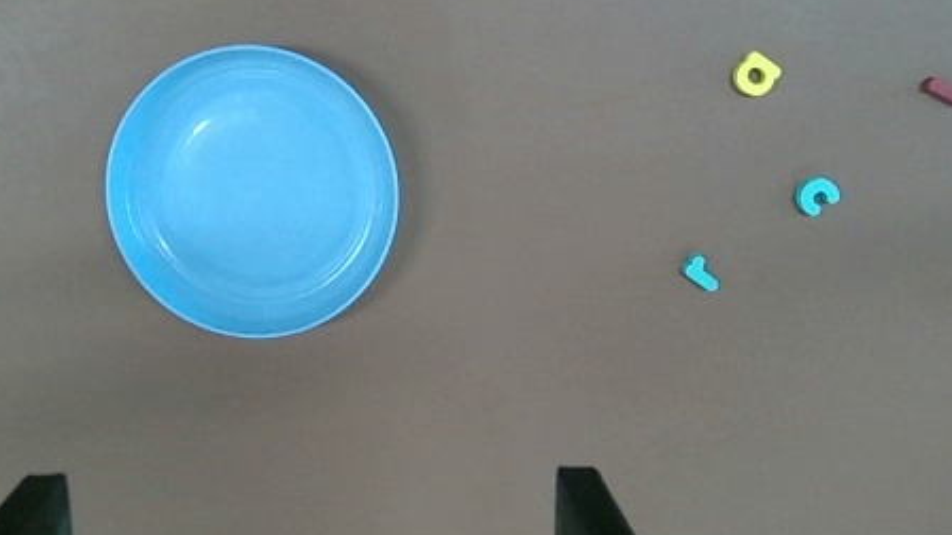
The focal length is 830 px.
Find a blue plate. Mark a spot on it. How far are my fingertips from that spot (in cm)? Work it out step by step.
Where the fingertips would meet: at (318, 490), depth ~ 16.4 cm
Blue plate: at (251, 192), depth ~ 56.8 cm
Ahead = object depth - fingertip depth = 56.8 - 16.4 = 40.4 cm
Right of the fingertips ~ -7.1 cm
Down from the fingertips ~ -5.3 cm
Straight-line distance = sqrt(ahead**2 + right**2 + down**2) = sqrt(40.4**2 + (-7.1)**2 + (-5.3)**2) = 41.4 cm
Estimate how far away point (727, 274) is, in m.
0.56
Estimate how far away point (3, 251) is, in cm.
59.4
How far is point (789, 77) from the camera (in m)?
0.54
